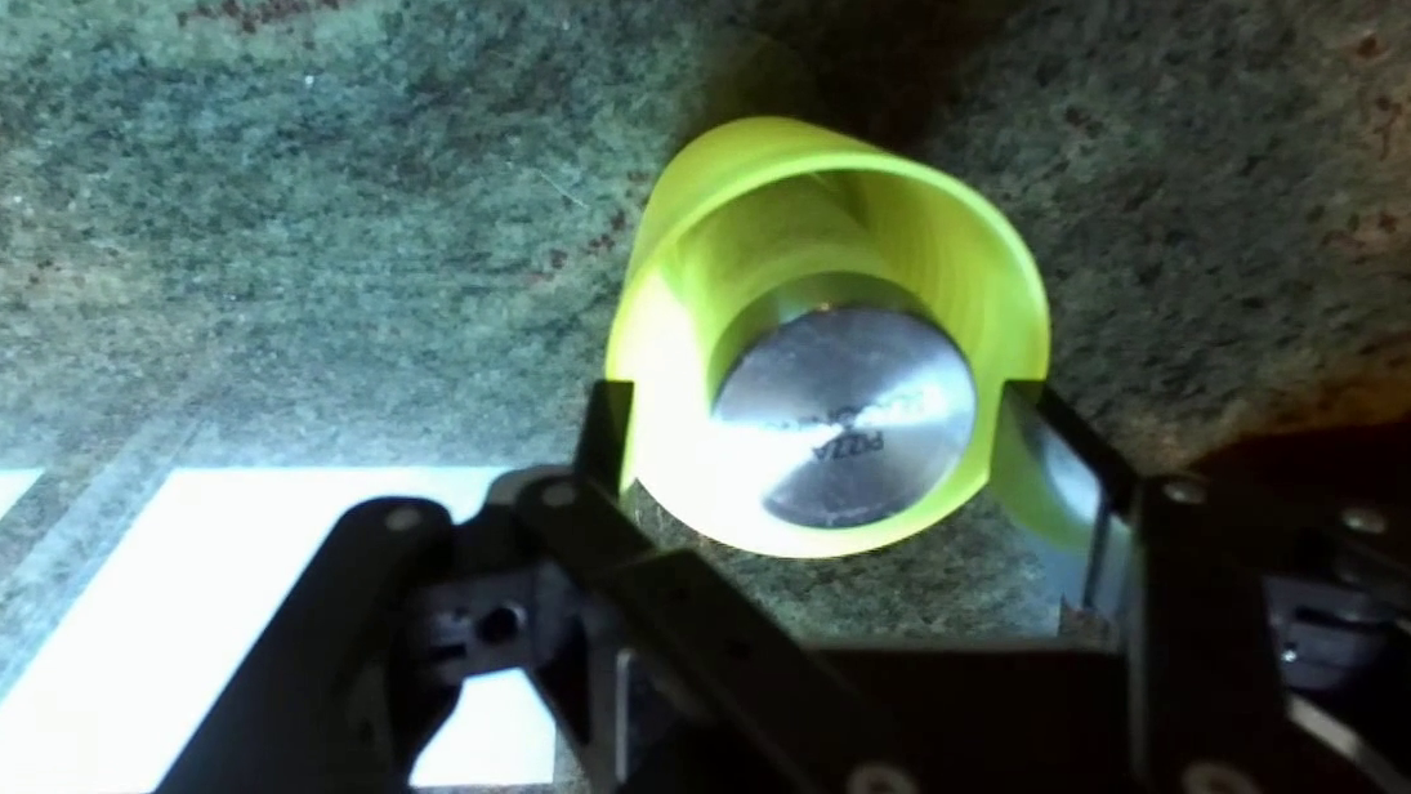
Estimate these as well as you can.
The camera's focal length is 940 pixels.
Q1. Would a 6.3 centimeters slot accommodate the round silver lid seen at [848, 392] widthwise? Answer in JSON.
A1. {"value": true}

Q2. Estimate the distance between the camera and the yellow-green cup seen at [791, 209]. Measure in centimeters. A rough figure will do. Answer in JSON.
A2. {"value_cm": 19}

Q3. Find the distance between the round silver lid seen at [848, 392] and the camera. Measure in centimeters. A rough figure will do. Answer in JSON.
A3. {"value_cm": 15}

